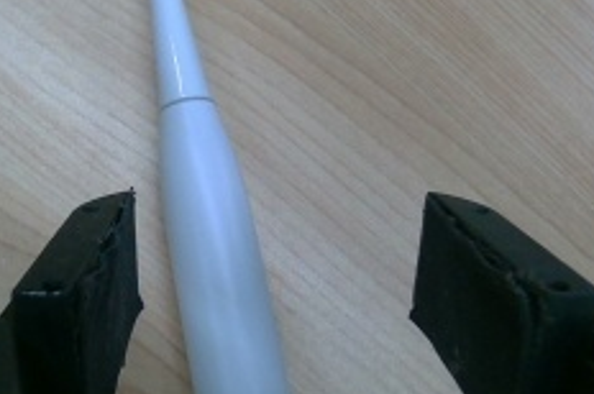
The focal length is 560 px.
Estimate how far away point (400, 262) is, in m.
0.174
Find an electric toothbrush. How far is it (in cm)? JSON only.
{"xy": [216, 275], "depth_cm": 14.8}
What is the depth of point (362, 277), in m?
0.172
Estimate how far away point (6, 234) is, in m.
0.158
